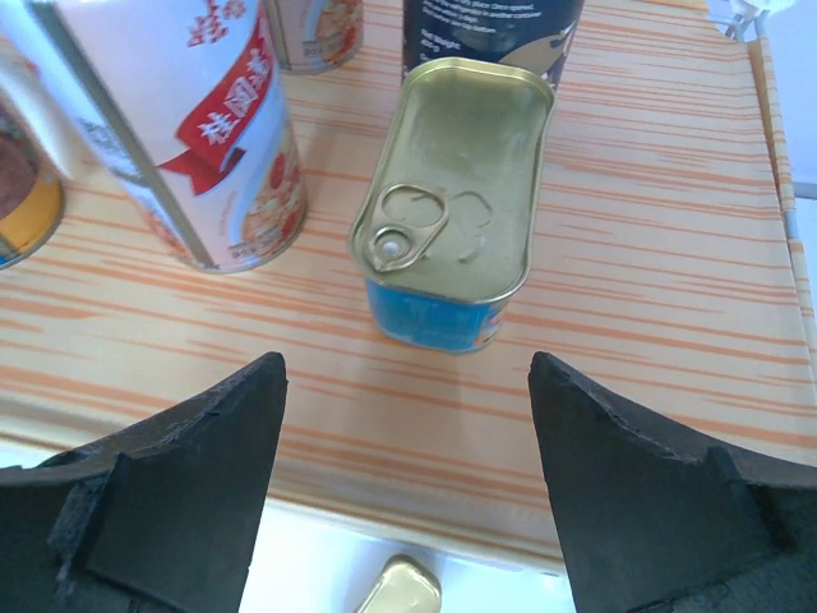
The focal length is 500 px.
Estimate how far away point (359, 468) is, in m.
0.163
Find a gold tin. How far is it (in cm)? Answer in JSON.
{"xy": [441, 239], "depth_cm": 15.3}
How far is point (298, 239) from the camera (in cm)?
21.0
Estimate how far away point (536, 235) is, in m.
0.211
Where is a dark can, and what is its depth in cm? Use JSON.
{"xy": [515, 32], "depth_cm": 17.7}
